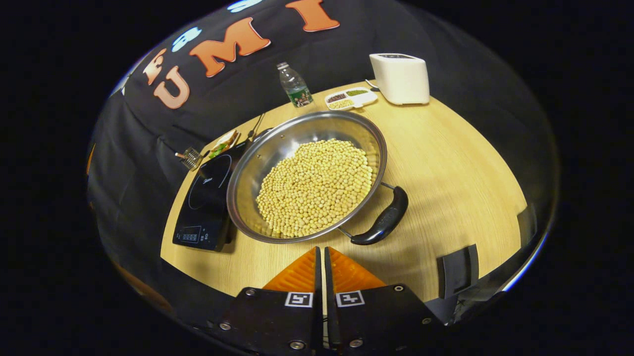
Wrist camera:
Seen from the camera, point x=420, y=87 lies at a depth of 25.9 cm.
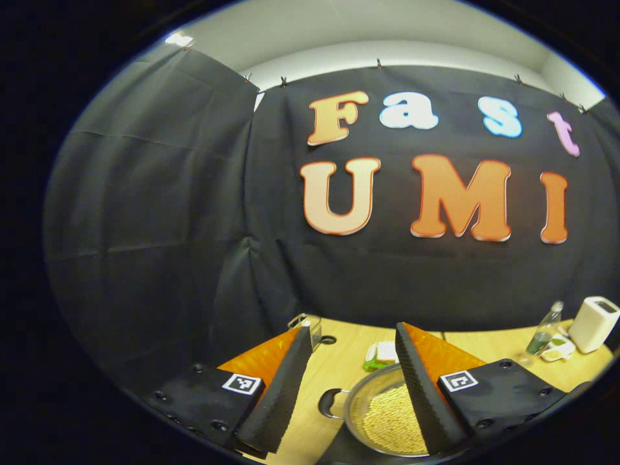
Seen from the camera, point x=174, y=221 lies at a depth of 61.3 cm.
